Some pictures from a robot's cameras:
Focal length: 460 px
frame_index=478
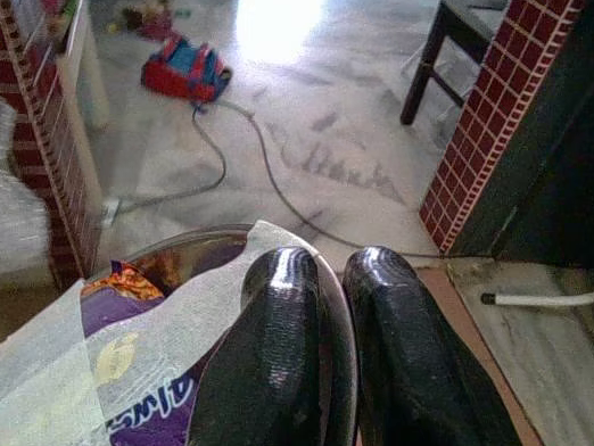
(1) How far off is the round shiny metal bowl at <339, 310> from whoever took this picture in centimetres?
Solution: roughly 9.2 cm
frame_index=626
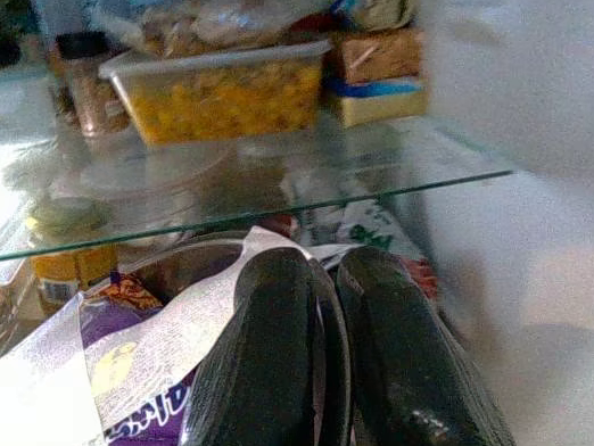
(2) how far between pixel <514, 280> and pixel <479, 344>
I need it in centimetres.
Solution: roughly 6.9 cm
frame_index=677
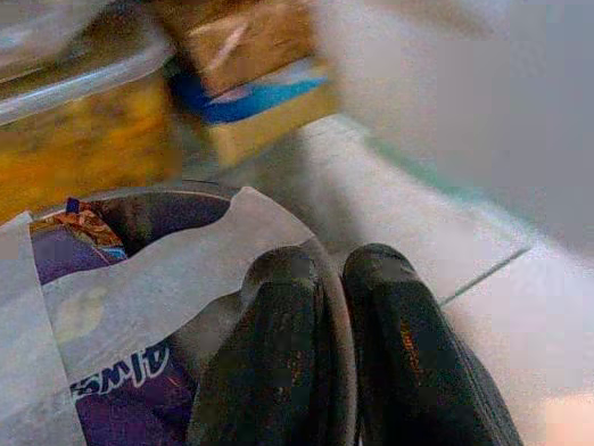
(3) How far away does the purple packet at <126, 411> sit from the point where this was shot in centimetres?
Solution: roughly 10.8 cm
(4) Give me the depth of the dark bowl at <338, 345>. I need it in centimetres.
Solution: roughly 7.9 cm
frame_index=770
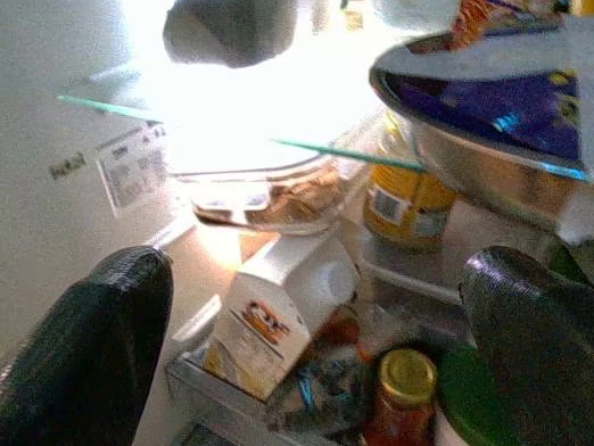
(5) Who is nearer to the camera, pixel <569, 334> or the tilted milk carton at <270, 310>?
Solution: pixel <569, 334>
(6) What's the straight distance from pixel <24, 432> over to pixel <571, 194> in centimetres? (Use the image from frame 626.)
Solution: roughly 24.2 cm
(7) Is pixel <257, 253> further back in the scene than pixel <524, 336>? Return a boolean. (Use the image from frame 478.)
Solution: false
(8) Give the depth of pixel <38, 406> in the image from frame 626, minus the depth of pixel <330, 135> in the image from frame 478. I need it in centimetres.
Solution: -131.9 cm
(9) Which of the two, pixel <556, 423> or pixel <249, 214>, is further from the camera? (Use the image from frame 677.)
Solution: pixel <556, 423>
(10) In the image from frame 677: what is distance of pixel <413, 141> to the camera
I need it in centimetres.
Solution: roughly 19.2 cm
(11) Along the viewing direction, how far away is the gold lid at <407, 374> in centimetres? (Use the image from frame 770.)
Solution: roughly 29.7 cm
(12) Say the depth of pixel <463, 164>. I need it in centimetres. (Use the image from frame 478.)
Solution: roughly 103.4 cm
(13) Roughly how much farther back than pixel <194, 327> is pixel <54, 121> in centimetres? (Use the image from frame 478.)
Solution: roughly 61.8 cm
